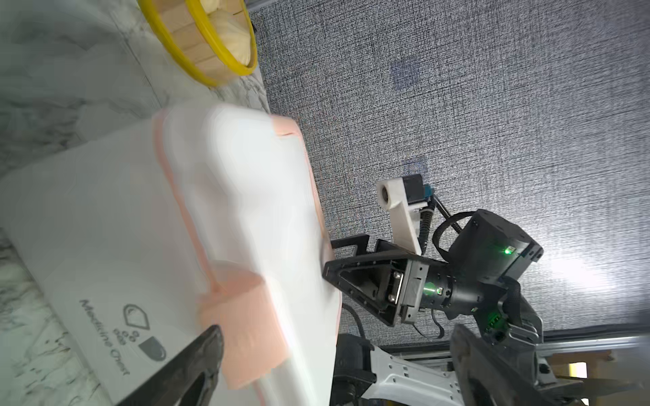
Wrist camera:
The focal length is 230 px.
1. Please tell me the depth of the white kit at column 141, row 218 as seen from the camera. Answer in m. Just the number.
0.117
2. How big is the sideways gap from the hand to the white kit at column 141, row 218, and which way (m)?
left by 0.099
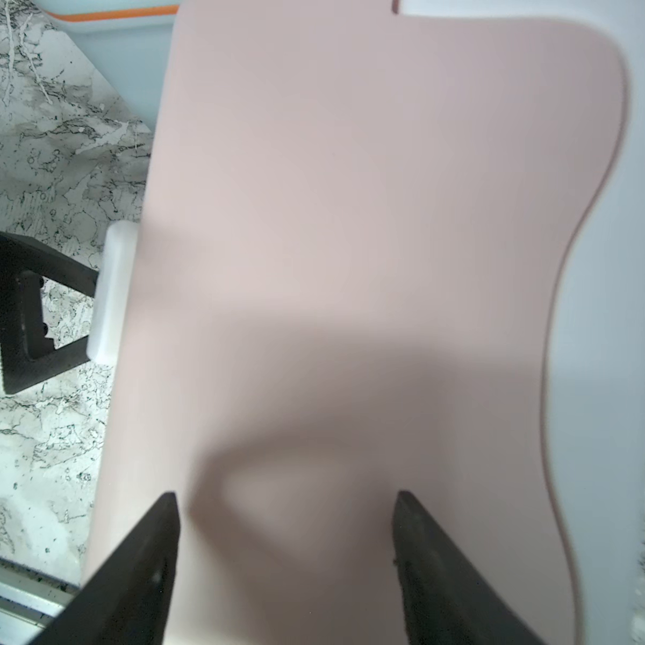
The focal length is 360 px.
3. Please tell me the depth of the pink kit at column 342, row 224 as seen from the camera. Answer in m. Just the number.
0.105
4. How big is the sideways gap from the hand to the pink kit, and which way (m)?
right by 0.015
